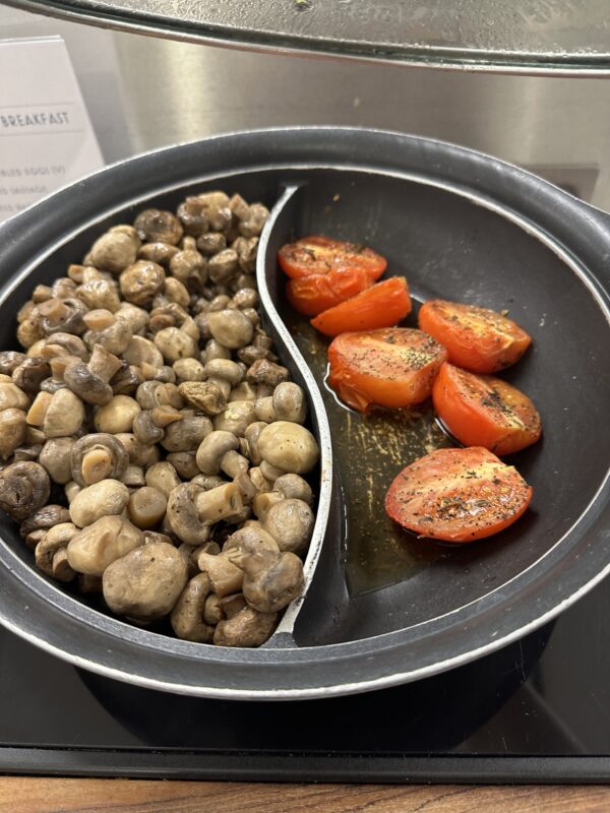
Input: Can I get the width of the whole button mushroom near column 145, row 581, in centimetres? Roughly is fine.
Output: 4 cm
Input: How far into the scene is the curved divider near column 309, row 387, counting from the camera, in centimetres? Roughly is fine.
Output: 43 cm
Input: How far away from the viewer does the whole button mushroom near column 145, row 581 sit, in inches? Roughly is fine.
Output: 13 in
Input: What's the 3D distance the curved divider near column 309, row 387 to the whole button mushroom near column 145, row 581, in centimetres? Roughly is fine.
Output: 14 cm
